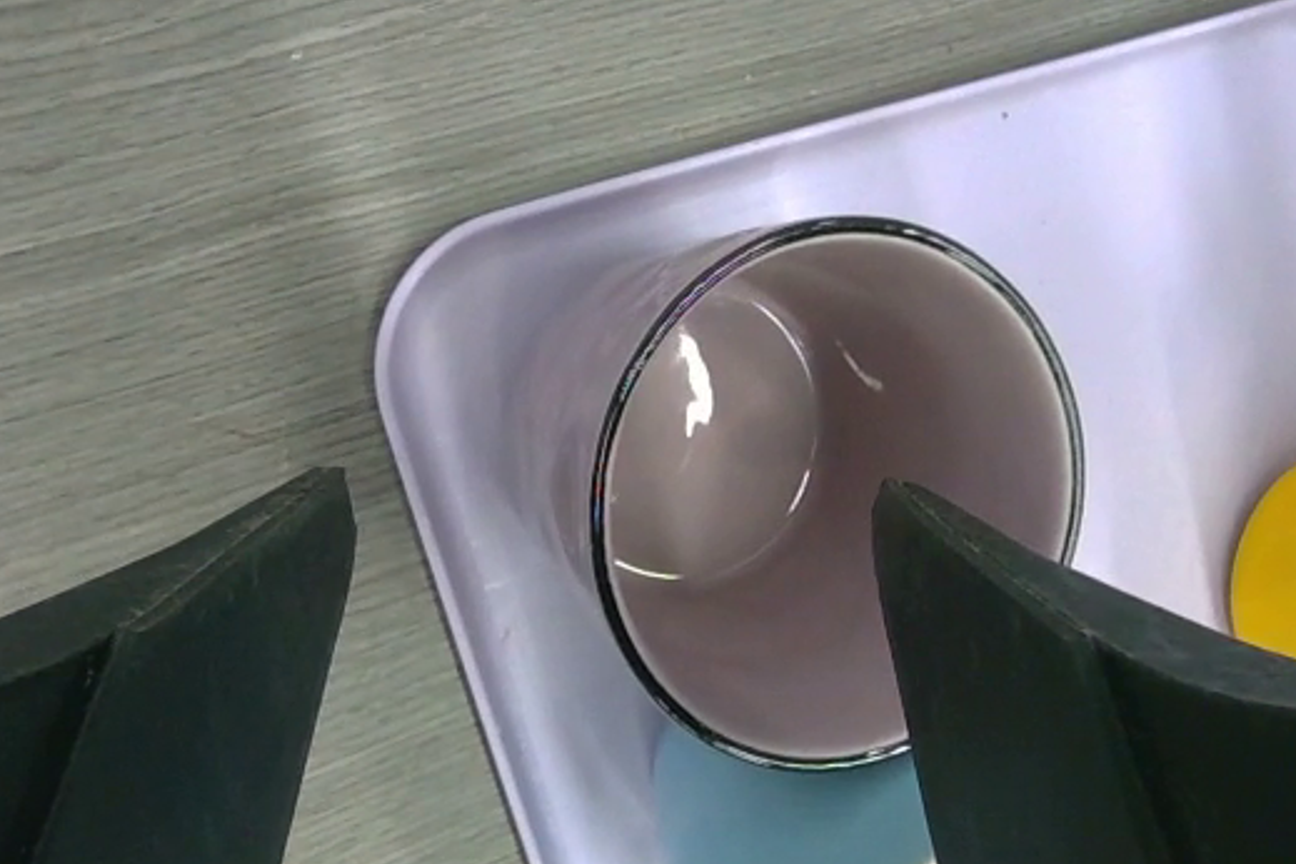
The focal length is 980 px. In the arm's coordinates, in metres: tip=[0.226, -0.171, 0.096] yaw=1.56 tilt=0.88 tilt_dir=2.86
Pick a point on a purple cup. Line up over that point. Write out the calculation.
Purple cup: pixel (837, 490)
Where the gripper would land: (507, 441)
Offset right in the image ≈ 0.075 m
Offset up in the image ≈ -0.012 m
Image right, in the arm's axes = (cos(yaw), sin(yaw)) = (cos(1.56), sin(1.56)) = (0.011, 1.000)
Image up, in the arm's axes = (-sin(yaw), cos(yaw)) = (-1.000, 0.011)
Move = offset right × image right + offset up × image up = 0.075 × (0.011, 1.000) + (-0.012) × (-1.000, 0.011) = (0.013, 0.075) m
New position = tip + move = (0.226, -0.171) + (0.013, 0.075) = (0.239, -0.096) m
Length of the move = √(0.013² + 0.075²) = 0.076 m
Lined up to begin with (within 0.02 m)? 0.076 ≥ 0.02, so no
